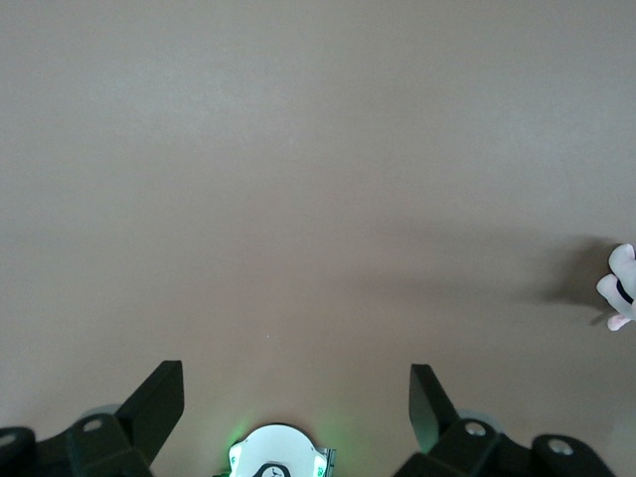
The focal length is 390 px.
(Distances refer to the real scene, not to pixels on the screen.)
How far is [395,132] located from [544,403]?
0.541 meters

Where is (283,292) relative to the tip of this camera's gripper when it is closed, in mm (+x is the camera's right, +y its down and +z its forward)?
(-52, 21, 476)

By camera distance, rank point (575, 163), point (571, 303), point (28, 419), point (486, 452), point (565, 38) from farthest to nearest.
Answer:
point (28, 419) > point (571, 303) > point (575, 163) > point (565, 38) > point (486, 452)

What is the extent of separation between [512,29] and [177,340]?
2.358 ft

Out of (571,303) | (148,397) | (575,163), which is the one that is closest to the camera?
(148,397)

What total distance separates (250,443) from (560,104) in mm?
761

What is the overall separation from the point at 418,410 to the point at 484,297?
1.829 feet

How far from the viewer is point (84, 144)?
0.601m

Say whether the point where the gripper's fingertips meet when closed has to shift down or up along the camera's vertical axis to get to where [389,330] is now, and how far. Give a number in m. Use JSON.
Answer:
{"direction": "down", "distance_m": 0.086}

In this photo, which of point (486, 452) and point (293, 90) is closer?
point (486, 452)

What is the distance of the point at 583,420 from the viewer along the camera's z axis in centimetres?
68.0

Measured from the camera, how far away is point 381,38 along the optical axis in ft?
1.824

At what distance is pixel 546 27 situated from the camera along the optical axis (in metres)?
0.548

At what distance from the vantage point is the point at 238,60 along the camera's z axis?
569mm

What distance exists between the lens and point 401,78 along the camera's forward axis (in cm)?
56.7

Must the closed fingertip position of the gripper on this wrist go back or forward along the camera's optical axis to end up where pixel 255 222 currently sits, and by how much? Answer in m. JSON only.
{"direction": "forward", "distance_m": 0.453}

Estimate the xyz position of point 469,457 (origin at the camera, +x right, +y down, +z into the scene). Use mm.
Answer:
(36, 52, 92)

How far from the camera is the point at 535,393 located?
2.203ft

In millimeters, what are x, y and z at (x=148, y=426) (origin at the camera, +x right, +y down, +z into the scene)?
(-56, 59, 123)

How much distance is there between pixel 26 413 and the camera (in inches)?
27.82

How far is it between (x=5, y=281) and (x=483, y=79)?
843 millimetres

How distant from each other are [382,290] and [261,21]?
0.450m

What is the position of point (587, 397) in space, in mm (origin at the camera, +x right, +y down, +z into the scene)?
(469, 271, 671)

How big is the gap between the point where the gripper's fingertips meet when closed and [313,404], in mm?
571

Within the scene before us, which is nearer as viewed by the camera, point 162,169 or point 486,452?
point 486,452

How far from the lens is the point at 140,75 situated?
578 millimetres
